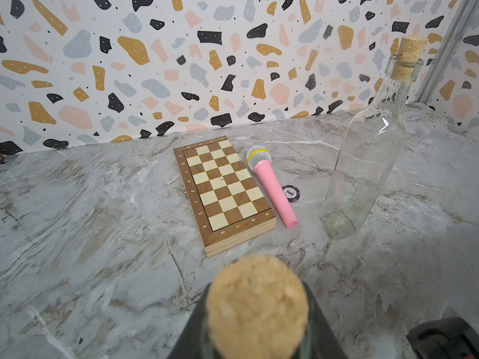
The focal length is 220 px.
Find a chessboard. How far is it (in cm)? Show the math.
Pixel: (234, 213)
Edges: (190, 203), (255, 181)
Span in pixels = √((255 - 190)² + (203 - 181)²) = 69 px
Real span ≈ 11.9 cm
Distance = focal length × real span / span in pixels = 220 × 11.9 / 69 = 37.9 cm
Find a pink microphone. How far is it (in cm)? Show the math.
Pixel: (258, 156)
Edges: (251, 148), (297, 221)
Span in pixels = √((297 - 251)² + (221 - 148)²) = 86 px
Real span ≈ 16.0 cm
Distance = focal length × real span / span in pixels = 220 × 16.0 / 86 = 40.9 cm
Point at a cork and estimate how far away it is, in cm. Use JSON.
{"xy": [412, 44], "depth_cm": 20.4}
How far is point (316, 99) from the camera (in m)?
0.66
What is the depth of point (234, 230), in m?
0.34
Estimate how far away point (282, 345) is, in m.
0.06
